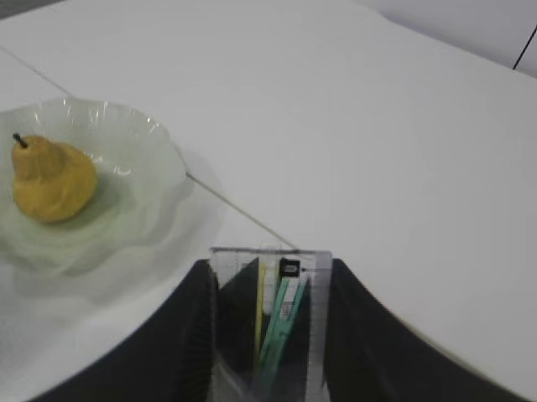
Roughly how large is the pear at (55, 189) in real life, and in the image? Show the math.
Physical size ≈ 7.4 cm
Edges: (54, 142), (56, 222)
Size in the image = √((56 - 54)² + (222 - 142)²) = 80 px
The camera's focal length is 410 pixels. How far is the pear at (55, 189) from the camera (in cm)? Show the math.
Distance from the camera = focal length × physical size / size in the image = 410 × 7.4 / 80 = 37.9 cm
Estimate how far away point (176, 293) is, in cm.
9.6
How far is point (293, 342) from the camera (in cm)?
11.0
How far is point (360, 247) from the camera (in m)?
0.421
